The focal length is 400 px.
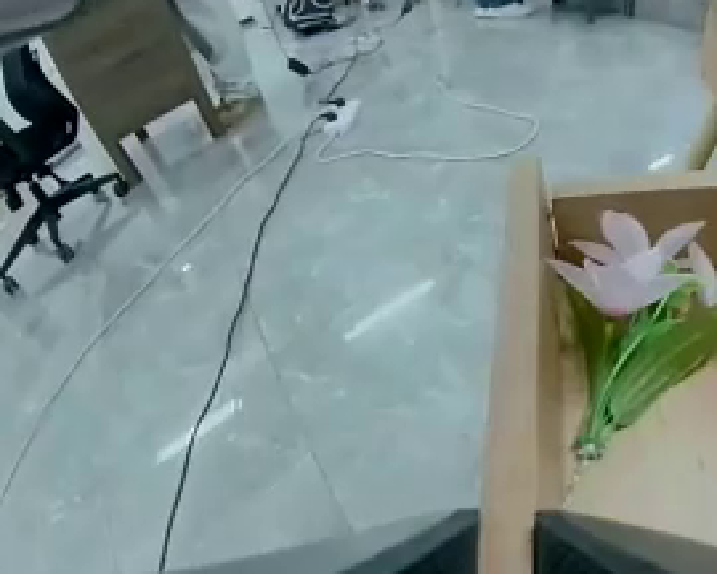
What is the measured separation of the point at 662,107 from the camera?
0.900 meters

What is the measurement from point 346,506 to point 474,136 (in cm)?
94.7

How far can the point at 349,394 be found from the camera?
62.4 centimetres

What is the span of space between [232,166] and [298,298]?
0.823m

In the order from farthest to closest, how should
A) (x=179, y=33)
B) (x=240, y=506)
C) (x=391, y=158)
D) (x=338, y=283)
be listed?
(x=179, y=33), (x=391, y=158), (x=338, y=283), (x=240, y=506)

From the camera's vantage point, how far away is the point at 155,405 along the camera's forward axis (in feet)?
2.564

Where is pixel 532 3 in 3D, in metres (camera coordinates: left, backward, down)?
(-0.968, -2.127, -1.857)

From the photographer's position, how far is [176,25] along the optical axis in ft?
4.633

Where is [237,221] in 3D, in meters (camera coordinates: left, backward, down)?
(0.330, -1.138, -0.174)

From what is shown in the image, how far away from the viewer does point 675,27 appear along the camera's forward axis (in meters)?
1.424

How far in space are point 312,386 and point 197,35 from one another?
63.23 inches

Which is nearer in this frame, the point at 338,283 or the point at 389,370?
the point at 389,370

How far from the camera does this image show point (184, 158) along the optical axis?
1700 mm

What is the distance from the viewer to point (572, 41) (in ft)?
4.848

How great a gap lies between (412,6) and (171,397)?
320.5 cm

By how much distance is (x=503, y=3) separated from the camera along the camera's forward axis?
199.9cm

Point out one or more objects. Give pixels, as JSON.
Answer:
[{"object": "flower", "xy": [643, 322]}, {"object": "panel", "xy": [516, 397]}]

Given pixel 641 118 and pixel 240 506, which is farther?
pixel 641 118
